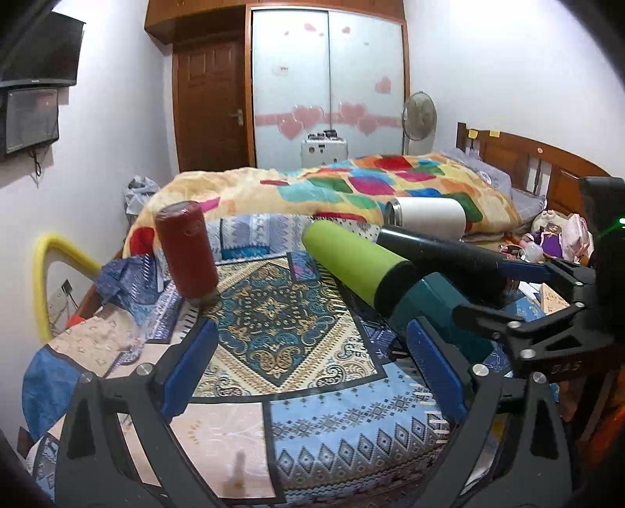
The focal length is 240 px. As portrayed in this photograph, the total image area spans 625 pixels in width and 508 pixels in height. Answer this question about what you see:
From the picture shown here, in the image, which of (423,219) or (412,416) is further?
(423,219)

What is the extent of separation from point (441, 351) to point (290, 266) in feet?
0.95

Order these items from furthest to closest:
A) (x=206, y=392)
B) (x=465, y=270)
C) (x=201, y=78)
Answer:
(x=201, y=78), (x=465, y=270), (x=206, y=392)

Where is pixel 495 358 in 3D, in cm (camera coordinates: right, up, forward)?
(18.2, -10.8, 17.2)

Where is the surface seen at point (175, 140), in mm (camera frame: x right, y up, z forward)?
(-1580, 1273, 2204)

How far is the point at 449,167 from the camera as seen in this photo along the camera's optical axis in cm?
100.5

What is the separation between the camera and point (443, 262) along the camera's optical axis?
0.866 ft

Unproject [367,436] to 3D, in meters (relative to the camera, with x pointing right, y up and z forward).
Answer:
(0.039, -0.134, 0.133)

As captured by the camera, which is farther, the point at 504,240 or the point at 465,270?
the point at 504,240

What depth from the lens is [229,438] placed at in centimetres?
13.2

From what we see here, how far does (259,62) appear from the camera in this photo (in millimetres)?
1567

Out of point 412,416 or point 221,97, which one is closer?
point 412,416

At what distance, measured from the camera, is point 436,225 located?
348 mm

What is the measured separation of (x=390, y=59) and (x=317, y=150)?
1.31m

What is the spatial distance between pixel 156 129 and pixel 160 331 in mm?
2532

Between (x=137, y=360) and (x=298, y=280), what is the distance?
233 millimetres

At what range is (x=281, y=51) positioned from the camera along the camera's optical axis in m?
1.54

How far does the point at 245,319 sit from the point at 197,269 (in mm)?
79

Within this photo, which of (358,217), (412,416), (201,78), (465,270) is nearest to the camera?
(412,416)

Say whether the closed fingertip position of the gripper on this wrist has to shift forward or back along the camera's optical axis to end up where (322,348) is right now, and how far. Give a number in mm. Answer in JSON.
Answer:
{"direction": "forward", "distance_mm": 87}

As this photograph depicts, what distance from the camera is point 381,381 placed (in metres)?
0.18

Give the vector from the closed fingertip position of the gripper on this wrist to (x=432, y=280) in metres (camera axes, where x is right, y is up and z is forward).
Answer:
(0.099, 0.011, 0.052)

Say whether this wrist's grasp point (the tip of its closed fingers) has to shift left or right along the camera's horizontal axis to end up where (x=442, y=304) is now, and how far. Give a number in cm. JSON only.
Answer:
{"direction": "right", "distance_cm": 9.8}

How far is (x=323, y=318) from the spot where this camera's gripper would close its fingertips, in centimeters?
13.0

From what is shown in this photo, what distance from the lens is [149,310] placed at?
1.526 ft

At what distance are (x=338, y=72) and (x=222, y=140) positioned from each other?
143.4cm

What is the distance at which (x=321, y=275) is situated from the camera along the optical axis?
1.084ft
